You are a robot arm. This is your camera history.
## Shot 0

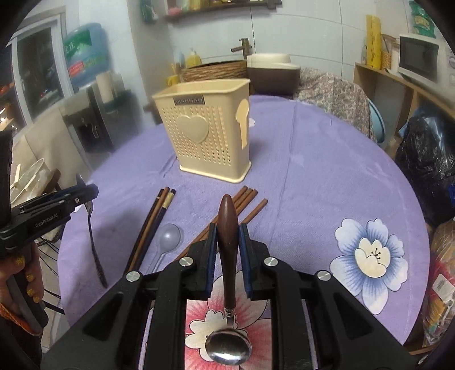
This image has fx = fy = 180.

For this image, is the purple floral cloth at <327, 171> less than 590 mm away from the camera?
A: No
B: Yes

B

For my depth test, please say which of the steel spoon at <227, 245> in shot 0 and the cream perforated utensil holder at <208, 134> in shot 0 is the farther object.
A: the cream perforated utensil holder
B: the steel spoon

A

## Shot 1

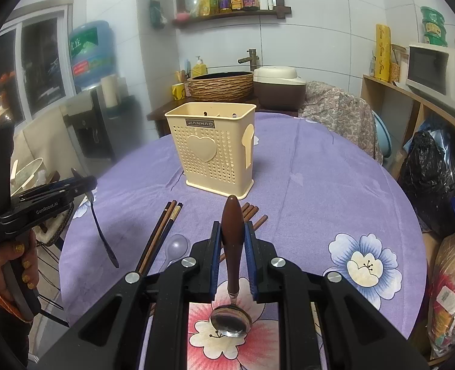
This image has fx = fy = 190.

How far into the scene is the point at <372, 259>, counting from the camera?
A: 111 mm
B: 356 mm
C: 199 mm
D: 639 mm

C

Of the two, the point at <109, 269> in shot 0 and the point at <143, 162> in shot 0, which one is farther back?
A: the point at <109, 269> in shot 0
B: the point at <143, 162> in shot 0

B

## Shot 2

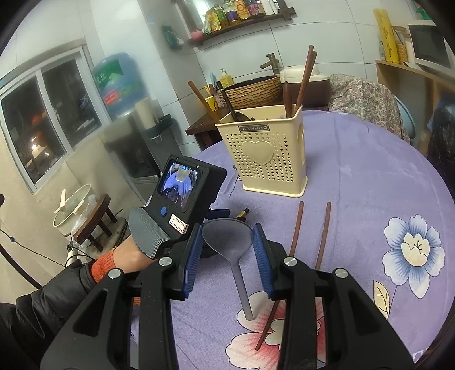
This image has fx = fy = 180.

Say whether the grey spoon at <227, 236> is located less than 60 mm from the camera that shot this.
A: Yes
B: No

B

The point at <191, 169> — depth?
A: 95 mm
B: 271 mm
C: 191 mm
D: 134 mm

C

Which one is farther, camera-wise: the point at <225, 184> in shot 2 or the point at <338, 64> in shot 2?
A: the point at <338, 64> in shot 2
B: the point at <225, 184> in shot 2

A

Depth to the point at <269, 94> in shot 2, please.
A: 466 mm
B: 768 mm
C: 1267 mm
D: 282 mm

B

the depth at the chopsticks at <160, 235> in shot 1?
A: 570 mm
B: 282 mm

B

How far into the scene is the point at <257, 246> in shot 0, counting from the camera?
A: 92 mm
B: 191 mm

A

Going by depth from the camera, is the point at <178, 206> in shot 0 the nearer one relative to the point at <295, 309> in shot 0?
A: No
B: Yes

A

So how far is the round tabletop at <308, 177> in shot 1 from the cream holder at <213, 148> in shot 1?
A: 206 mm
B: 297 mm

A

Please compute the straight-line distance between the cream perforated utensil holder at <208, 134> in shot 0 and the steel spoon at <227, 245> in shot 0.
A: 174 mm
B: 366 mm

A

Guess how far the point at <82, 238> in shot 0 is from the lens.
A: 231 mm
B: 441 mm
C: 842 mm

A

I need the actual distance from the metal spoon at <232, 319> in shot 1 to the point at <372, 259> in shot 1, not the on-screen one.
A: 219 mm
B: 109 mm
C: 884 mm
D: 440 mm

A

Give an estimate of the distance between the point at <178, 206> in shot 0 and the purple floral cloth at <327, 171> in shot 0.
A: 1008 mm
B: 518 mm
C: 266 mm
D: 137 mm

C

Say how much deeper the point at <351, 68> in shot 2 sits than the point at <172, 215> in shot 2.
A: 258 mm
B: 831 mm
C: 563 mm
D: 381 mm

C

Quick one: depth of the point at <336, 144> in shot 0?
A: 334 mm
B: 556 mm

A

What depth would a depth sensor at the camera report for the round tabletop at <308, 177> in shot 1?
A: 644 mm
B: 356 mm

B

